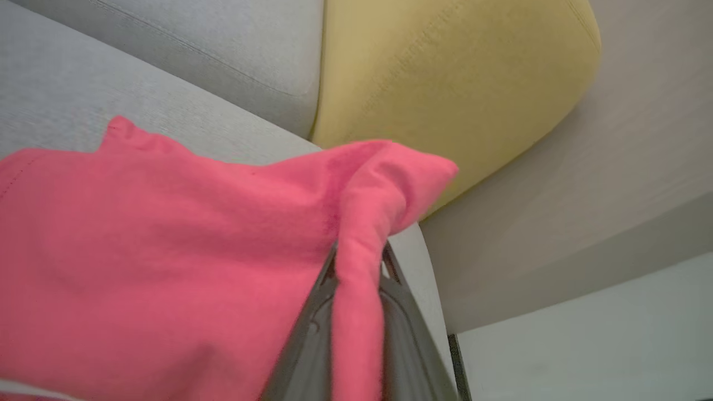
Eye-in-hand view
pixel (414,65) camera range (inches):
13.9
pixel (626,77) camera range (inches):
15.3
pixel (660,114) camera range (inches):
13.7
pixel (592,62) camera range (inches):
14.9
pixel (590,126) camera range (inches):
16.2
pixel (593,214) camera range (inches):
15.0
